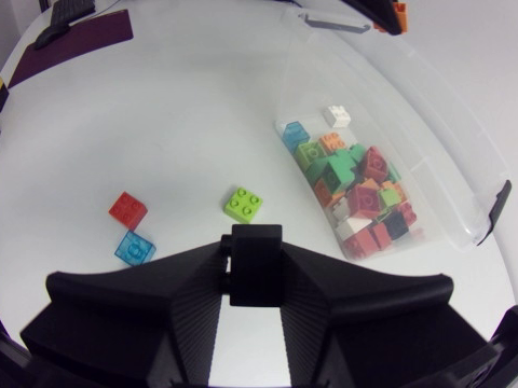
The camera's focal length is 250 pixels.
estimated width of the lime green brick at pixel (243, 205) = 3.0 cm
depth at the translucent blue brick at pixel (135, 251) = 22.0 cm
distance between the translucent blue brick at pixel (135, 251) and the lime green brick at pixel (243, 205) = 12.6 cm
